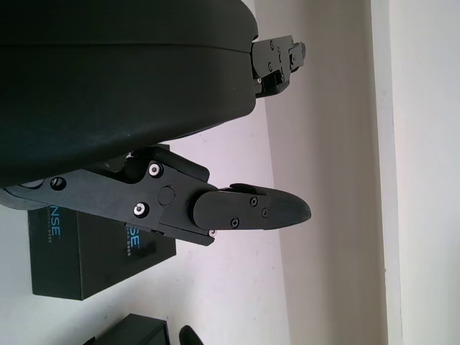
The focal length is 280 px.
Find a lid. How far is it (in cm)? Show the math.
Pixel: (93, 256)
Opposite edges: (29, 249), (155, 264)
Size in the image = √((155 − 29)² + (264 − 249)²) = 127 px
True size ≈ 6.8 cm
Distance = focal length × true size / size in the image = 280 × 6.8 / 127 = 15.0 cm
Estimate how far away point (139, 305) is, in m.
0.201
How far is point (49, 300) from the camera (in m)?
0.147
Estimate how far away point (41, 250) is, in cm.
14.0
